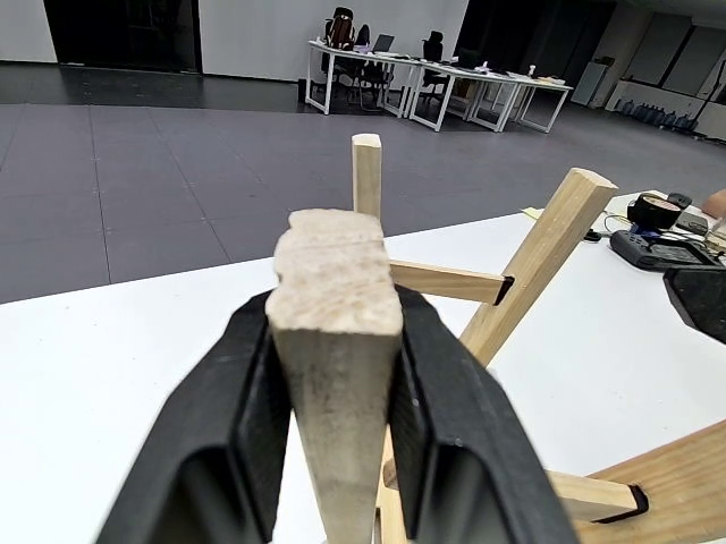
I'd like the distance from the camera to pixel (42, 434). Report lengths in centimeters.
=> roughly 27 centimeters
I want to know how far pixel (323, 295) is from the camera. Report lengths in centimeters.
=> roughly 7 centimeters
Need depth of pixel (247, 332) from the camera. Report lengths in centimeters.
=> roughly 7 centimeters
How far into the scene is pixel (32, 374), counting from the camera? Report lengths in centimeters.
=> roughly 31 centimeters
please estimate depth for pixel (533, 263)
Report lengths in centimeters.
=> roughly 17 centimeters
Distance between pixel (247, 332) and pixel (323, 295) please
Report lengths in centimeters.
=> roughly 2 centimeters
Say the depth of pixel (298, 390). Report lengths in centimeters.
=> roughly 7 centimeters
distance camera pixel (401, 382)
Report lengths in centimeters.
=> roughly 7 centimeters
